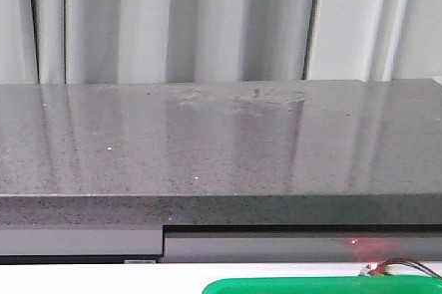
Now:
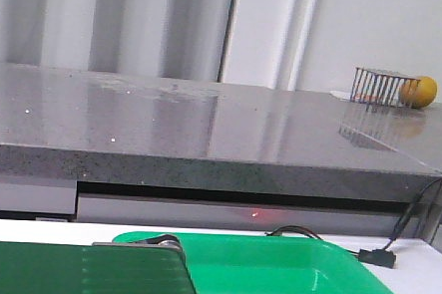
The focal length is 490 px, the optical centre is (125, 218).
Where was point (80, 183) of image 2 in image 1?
[166, 227]
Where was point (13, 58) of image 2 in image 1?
[91, 78]
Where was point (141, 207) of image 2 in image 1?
[229, 244]
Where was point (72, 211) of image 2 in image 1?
[159, 252]
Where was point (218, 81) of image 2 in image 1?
[303, 78]
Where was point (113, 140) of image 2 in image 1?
[196, 177]
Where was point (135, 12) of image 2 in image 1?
[210, 17]
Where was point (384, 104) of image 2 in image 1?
out of view
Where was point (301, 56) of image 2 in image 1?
[397, 42]
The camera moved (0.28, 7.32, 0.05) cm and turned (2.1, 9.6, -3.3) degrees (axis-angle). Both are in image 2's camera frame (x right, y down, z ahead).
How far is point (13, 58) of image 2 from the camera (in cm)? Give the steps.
Match in image 1: (91, 78)
Lens distortion: small
Without the rotation = (91, 78) rotated by (-2.1, -9.6, 3.3) degrees = (15, 90)
Parallax in y = 90 − 58 = 32 px
Pixels from centre = 90 − 218 = -128 px
Depth = (focal length × move down − pixels from centre × move ahead) ÷ parallax = (490 × 7.32 − (-128) × 0.05) ÷ 32 = (3586.8 − (-6.4)) ÷ 32 = 3593.2 ÷ 32 = 112.3 cm
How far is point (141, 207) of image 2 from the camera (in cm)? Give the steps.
Match in image 1: (229, 244)
Lens distortion: small
Without the rotation = (229, 244) rotated by (-2.1, -9.6, 3.3) degrees = (143, 265)
Parallax in y = 265 − 207 = 58 px
Pixels from centre = 265 − 218 = 47 px
Depth = (focal length × move down − pixels from centre × move ahead) ÷ parallax = (490 × 7.32 − 47 × 0.05) ÷ 58 = (3586.8 − 2.35) ÷ 58 = 3584.45 ÷ 58 = 61.8 cm
